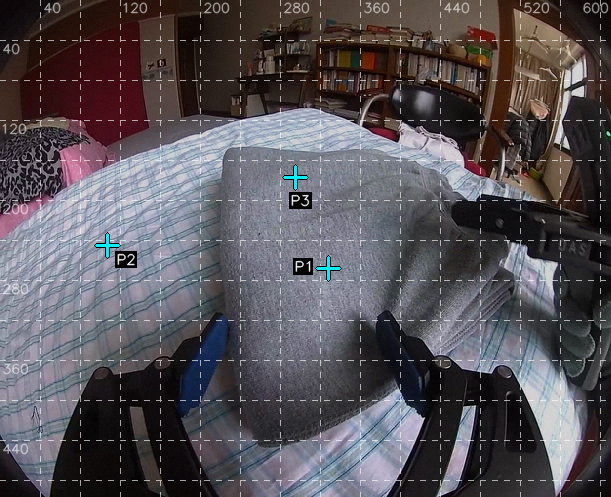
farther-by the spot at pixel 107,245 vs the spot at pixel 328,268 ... 0.084 m
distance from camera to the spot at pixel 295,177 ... 0.188 m
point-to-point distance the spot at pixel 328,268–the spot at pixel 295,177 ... 0.091 m
